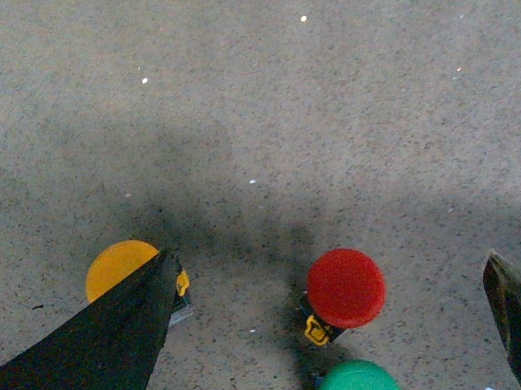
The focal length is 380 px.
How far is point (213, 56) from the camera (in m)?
0.360
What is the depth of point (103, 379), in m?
0.069
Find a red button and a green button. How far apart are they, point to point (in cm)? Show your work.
Red button: at (345, 287), depth: about 17.1 cm
Green button: at (359, 387), depth: about 15.0 cm
Difference across the image: about 3.4 cm
Depth difference = 17.1 - 15.0 = 2.1 cm
Straight-line distance = sqrt(difference across the image^2 + depth difference^2) = sqrt(3.4^2 + 2.1^2) = 4.0 cm
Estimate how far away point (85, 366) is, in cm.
6.4
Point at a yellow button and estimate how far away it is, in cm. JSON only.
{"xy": [117, 268], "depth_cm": 18.2}
